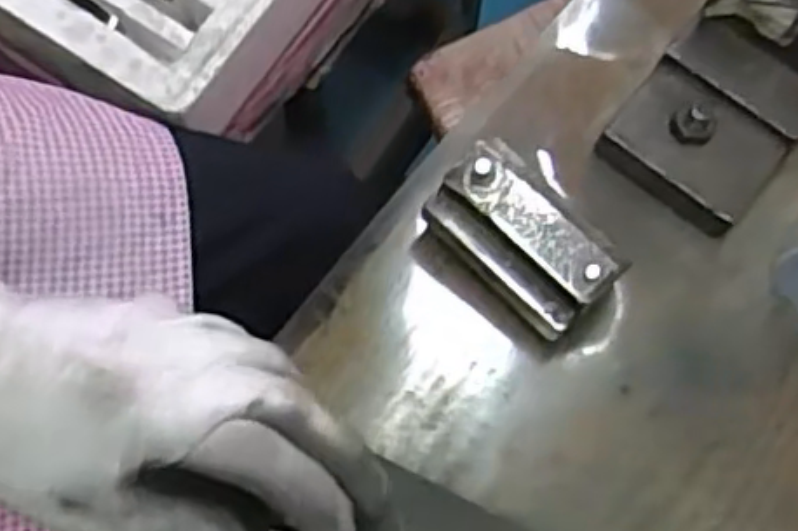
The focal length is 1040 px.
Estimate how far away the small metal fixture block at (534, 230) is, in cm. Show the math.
Endpoints: (449, 170), (590, 309)
Real size ~ 7.4 cm
Size in pixels = sqrt((590 - 449)**2 + (309 - 170)**2) = 198 px
Distance = focal length * real size / size in pixels = 1040 * 7.4 / 198 = 38.9 cm
